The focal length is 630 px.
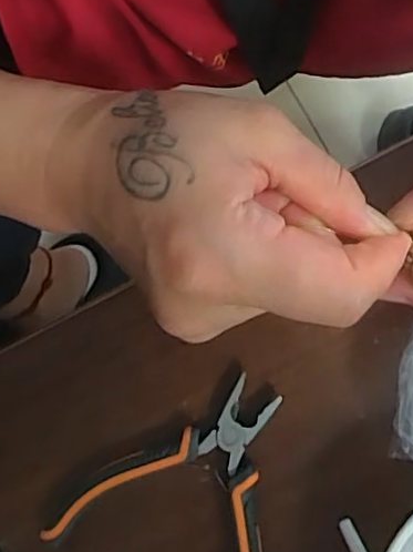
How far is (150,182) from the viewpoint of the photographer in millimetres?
178

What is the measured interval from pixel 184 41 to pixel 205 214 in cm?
29.3

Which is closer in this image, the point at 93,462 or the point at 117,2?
the point at 93,462

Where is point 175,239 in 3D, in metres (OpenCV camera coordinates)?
(-0.008, -0.010, 0.173)

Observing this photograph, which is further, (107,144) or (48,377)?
(48,377)

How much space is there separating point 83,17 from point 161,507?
0.27m

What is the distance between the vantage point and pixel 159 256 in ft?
0.58

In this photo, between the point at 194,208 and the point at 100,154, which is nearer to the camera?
the point at 194,208

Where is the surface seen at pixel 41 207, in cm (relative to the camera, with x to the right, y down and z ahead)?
(-5.6, -2.4, 21.9)

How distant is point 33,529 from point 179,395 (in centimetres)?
8.8

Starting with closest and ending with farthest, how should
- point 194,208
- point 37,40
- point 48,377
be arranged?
point 194,208
point 48,377
point 37,40

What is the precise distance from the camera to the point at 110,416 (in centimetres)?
31.5

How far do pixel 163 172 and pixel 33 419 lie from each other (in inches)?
7.38

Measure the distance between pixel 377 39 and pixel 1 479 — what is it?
0.38m

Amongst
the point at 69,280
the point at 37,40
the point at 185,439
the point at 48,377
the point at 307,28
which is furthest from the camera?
the point at 69,280

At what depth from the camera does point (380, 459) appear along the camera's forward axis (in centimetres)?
29.6

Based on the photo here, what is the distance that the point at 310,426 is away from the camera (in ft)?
0.99

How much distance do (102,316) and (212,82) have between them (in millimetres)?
244

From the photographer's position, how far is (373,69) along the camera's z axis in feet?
1.67

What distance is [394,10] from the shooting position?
1.395 feet

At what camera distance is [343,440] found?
0.30m

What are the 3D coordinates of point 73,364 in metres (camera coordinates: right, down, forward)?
(-0.064, 0.042, 0.322)

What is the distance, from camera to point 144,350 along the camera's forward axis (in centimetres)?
31.6
